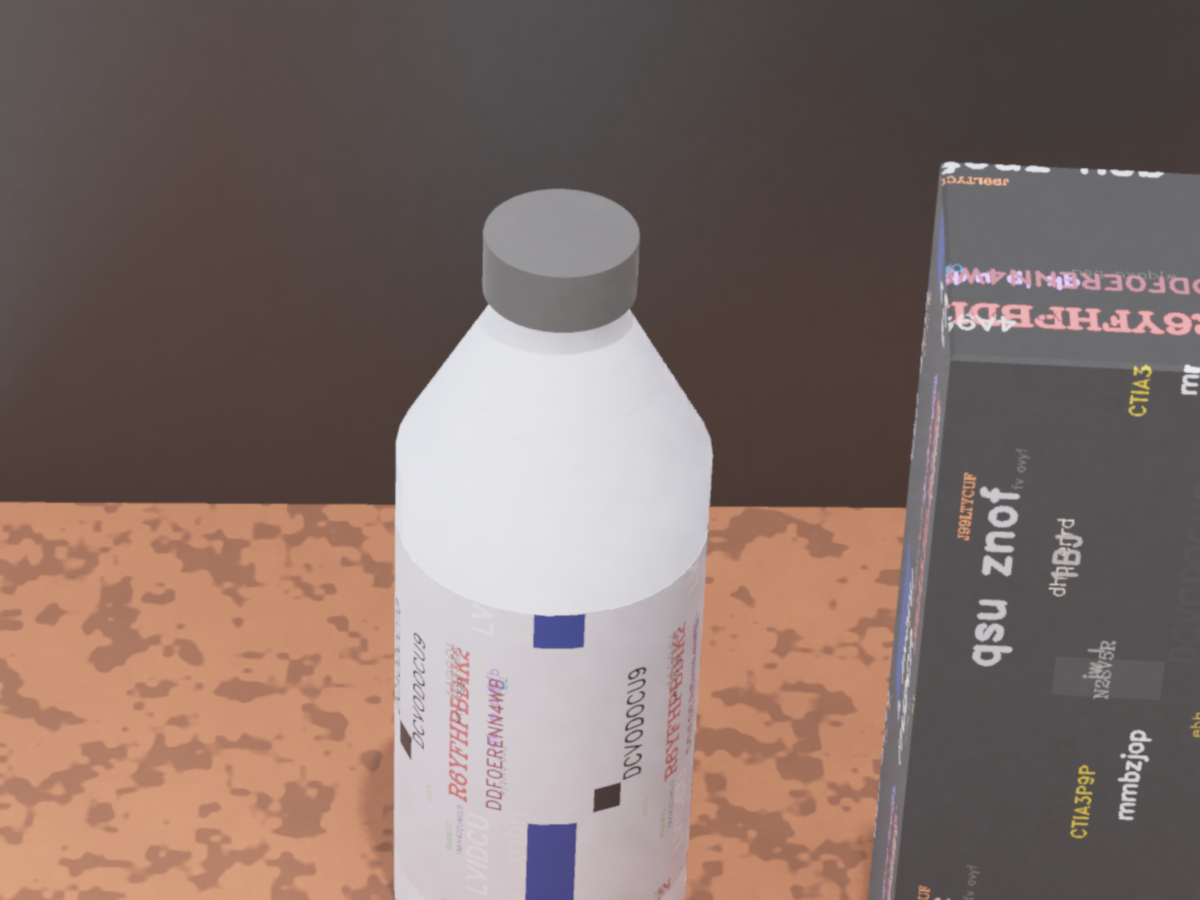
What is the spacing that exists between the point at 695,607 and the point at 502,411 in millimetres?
66

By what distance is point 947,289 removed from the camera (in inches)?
28.83

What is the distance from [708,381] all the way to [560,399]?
0.190 meters

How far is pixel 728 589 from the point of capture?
3.247 ft

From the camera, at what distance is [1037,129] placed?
951 mm

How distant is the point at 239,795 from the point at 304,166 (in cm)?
14.4

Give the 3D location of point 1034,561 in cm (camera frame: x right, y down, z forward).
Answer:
(7.7, 2.0, 74.2)

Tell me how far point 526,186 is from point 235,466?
0.106 m

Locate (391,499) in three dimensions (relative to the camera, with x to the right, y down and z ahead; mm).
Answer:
(-50, 12, 1010)

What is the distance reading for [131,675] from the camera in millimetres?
958

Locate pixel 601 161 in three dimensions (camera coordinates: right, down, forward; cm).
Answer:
(0.0, -6.6, 95.3)

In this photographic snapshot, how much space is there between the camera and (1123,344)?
720 mm

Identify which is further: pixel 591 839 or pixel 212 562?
pixel 212 562

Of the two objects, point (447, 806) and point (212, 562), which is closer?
point (447, 806)

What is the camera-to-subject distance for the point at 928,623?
0.751 metres

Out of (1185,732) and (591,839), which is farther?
(591,839)

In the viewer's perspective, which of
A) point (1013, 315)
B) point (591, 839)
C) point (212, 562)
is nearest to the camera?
point (1013, 315)

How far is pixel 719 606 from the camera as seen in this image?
3.230 feet

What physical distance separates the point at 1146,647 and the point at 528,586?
0.129 meters

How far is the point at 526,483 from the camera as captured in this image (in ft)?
2.650

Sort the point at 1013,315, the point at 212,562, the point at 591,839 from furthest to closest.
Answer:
1. the point at 212,562
2. the point at 591,839
3. the point at 1013,315

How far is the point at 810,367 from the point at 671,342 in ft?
0.112

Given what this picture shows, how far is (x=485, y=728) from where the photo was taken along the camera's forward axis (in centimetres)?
84.1
